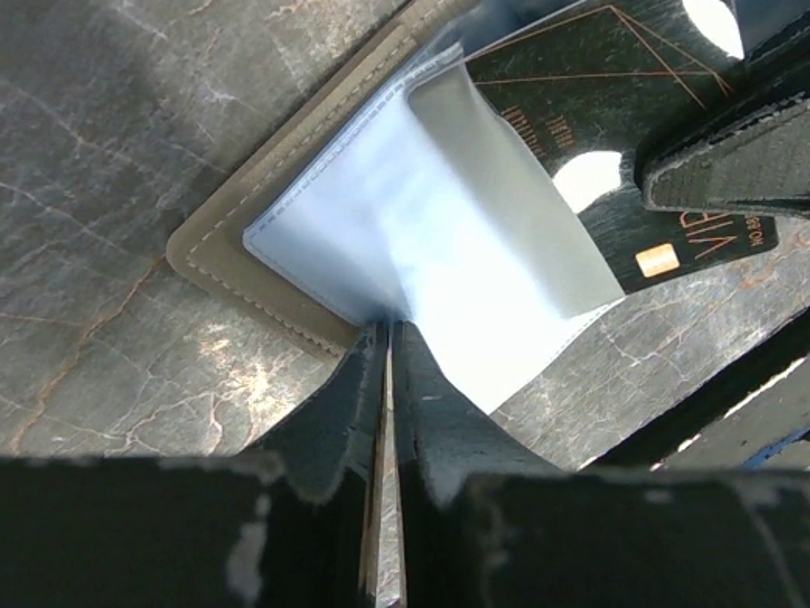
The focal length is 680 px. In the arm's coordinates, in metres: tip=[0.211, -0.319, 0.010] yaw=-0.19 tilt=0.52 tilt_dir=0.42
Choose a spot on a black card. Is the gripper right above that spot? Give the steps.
Black card: at (611, 73)
Where the gripper would land: (377, 323)
Offset right in the image ≈ 0.038 m
Offset up in the image ≈ 0.058 m
Image right, in the arm's axes = (cos(yaw), sin(yaw)) = (cos(-0.19), sin(-0.19)) = (0.982, -0.189)
Image up, in the arm's axes = (-sin(yaw), cos(yaw)) = (0.189, 0.982)
Move = offset right × image right + offset up × image up = 0.038 × (0.982, -0.189) + 0.058 × (0.189, 0.982) = (0.048, 0.050) m
Target = tip + move = (0.211, -0.319) + (0.048, 0.050) = (0.259, -0.269) m
Distance to move = √(0.048² + 0.050²) = 0.069 m
Lined up (within 0.02 m)? 0.069 ≥ 0.02, so no
